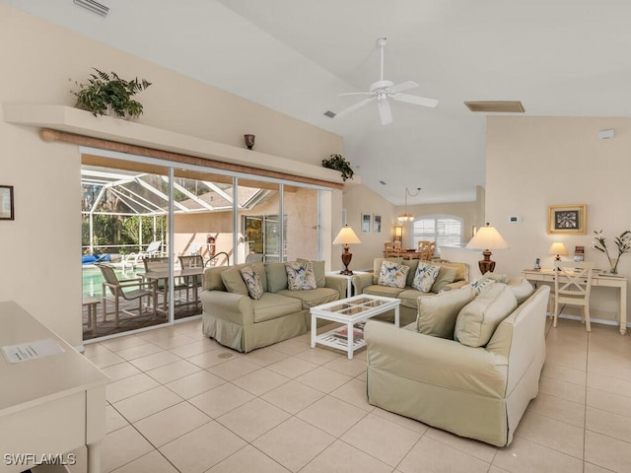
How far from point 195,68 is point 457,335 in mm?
4691

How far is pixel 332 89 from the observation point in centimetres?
595

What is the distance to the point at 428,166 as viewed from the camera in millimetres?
8992

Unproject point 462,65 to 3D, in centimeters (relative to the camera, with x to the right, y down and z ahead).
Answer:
(179, -208, 416)

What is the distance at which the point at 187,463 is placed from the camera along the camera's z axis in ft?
6.66

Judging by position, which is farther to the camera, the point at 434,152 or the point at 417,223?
the point at 417,223

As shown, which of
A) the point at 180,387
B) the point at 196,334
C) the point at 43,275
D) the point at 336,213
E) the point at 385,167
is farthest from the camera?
the point at 385,167

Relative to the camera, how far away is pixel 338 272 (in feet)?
19.4

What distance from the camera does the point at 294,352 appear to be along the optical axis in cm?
385

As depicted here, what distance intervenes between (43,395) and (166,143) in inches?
156

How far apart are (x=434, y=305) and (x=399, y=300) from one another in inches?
79.3

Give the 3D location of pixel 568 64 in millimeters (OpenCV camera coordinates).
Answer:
(2710, -1843, 3672)

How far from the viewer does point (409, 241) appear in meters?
12.9

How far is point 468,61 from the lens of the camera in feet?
13.2

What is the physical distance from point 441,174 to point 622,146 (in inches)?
179

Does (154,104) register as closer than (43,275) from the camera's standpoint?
No

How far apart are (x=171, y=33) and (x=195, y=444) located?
4327 mm

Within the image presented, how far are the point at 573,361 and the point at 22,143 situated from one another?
6.22 meters

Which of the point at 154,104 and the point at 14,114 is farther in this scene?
the point at 154,104

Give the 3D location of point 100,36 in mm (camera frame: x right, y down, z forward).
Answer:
(-2489, -2306, 3959)

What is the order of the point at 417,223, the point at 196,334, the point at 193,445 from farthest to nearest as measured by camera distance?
the point at 417,223, the point at 196,334, the point at 193,445

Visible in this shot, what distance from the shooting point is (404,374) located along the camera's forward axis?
248 centimetres

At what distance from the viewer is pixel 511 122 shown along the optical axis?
19.2 feet
